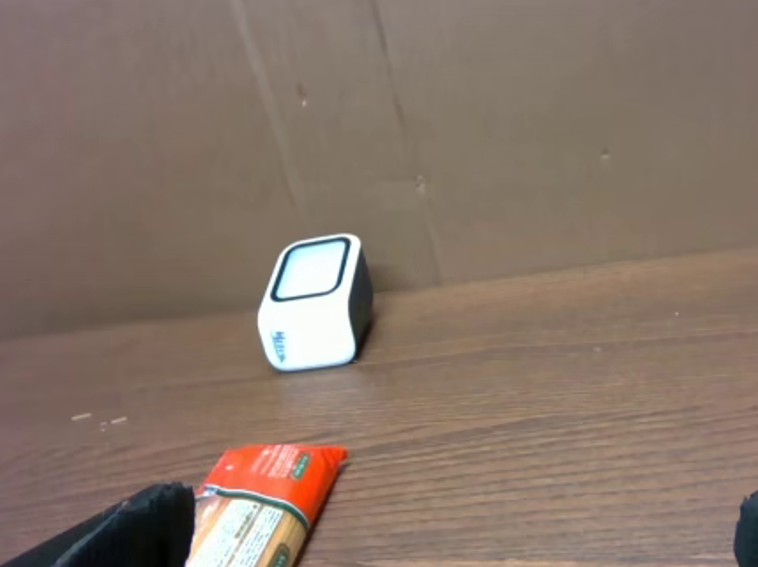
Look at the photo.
[request] Looking at the image, is the small orange pack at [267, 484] situated on the gripper's left or right? Reply in plain English.
[reply] The small orange pack lies to the gripper's left.
[request] Is the small orange pack still farther away than 260 mm along the line the tool tip is pointing?
[reply] no
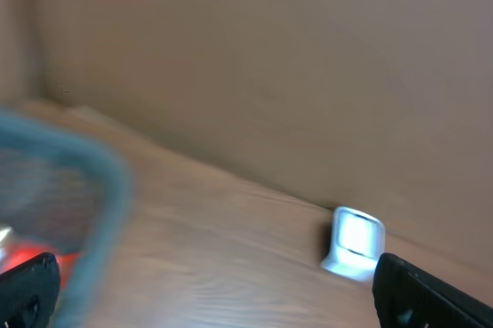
[request] Looking at the image, is the grey basket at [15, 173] situated on the gripper's left or right? Reply in plain English.
[reply] The grey basket lies to the gripper's left.
[request] Is the grey basket still farther away than 100 mm along the line the tool tip is pointing?
[reply] yes
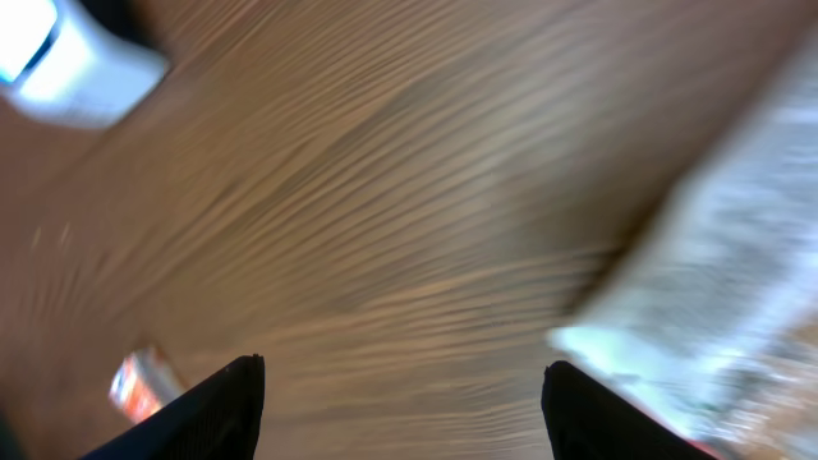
[request] Looking at the image, is the white barcode scanner situated on the gripper's left or right? Reply in plain English.
[reply] The white barcode scanner lies to the gripper's left.
[request] Is the white barcode scanner still farther away than 100 mm along the line the tool tip is pointing?
[reply] yes
